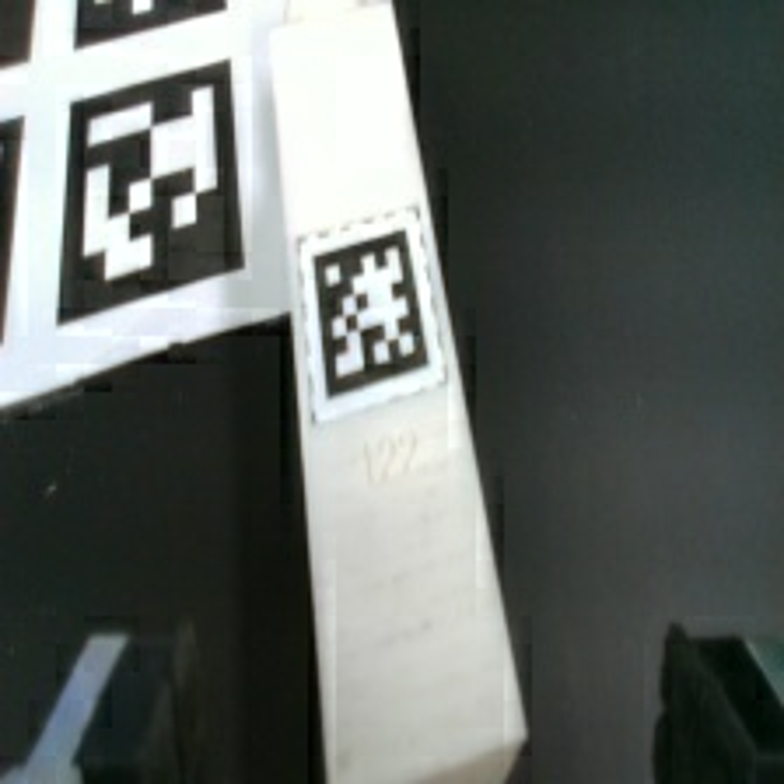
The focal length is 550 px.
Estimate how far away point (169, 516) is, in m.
0.13
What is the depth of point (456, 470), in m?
0.10
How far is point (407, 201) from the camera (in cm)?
11.7
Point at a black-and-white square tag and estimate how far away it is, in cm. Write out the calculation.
Pixel: (152, 201)
Opposite edges: (68, 196), (235, 187)
Size in the image = √((235 - 68)² + (196 - 187)²) = 167 px
Actual size ≈ 4.8 cm
Depth = focal length × actual size / size in the image = 550 × 4.8 / 167 = 15.8 cm
